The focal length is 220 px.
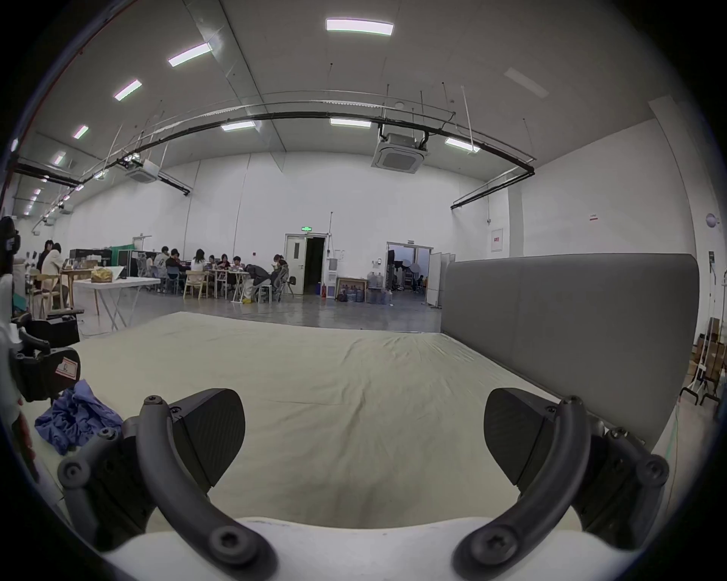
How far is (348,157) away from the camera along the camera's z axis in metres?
7.132

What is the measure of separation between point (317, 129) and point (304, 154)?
4.999 feet

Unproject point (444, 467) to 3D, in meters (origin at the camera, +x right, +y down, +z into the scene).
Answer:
(0.162, 0.352, 0.313)

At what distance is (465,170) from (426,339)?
8.658 m

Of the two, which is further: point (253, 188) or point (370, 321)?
point (253, 188)

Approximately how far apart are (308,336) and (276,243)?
686.6 centimetres

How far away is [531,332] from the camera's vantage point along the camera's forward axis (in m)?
0.670

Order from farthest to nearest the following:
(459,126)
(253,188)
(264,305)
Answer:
(253,188) > (264,305) > (459,126)

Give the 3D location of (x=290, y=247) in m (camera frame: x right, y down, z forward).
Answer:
(-2.591, -1.527, 7.269)

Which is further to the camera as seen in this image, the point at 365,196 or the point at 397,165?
the point at 365,196

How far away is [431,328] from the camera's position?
4.243m

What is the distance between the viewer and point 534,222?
238.32 inches

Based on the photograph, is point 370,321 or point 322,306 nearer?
point 370,321

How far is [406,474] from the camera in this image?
0.305 m

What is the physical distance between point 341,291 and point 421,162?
4532mm

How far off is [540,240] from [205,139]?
12451 mm

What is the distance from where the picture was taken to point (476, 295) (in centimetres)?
108.9

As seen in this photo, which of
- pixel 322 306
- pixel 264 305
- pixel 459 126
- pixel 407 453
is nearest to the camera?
pixel 407 453

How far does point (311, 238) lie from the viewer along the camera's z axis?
7416 mm

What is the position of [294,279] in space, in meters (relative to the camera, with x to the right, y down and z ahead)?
(-2.323, -0.392, 7.024)

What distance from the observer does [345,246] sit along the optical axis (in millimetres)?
7418

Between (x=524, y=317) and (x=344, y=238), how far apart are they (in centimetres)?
707.9

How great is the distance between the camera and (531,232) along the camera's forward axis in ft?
20.506
